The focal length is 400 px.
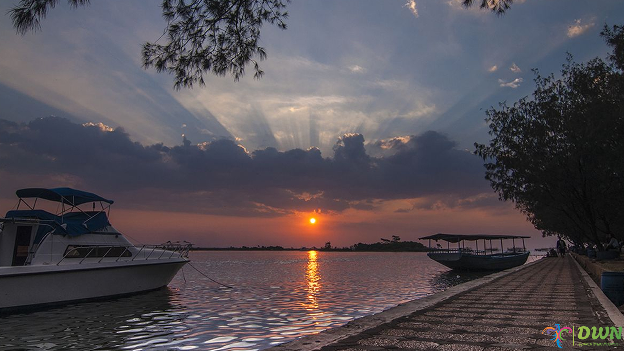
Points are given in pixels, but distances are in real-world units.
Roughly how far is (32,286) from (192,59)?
1247 centimetres

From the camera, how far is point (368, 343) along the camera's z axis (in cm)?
613

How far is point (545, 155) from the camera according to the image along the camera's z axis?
26.6 m

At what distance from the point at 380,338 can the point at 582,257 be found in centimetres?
3961

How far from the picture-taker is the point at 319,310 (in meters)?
17.2

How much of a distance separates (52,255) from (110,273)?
8.53ft

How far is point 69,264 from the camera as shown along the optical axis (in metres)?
17.7

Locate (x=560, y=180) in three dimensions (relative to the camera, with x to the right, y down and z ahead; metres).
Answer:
(16.35, 0.31, 26.47)

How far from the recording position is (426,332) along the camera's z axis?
698 centimetres

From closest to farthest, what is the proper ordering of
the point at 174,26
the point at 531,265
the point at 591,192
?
the point at 174,26 → the point at 591,192 → the point at 531,265

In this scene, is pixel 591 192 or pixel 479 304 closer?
pixel 479 304

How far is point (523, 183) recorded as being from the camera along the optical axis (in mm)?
28297

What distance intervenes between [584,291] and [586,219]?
23.7 metres

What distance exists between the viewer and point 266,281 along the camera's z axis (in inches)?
1412

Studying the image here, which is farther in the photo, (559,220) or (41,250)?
(559,220)

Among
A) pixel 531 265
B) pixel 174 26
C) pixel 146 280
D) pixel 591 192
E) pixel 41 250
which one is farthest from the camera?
pixel 531 265

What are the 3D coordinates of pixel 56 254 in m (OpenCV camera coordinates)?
(-11.51, 3.58, 18.11)

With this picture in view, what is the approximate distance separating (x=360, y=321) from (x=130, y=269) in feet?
53.3

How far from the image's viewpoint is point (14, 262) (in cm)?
1800

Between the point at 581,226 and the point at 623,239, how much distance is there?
6942mm

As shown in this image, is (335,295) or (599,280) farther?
(335,295)

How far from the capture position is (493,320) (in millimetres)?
8250

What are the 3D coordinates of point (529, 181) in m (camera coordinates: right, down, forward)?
(15.15, 0.44, 28.00)
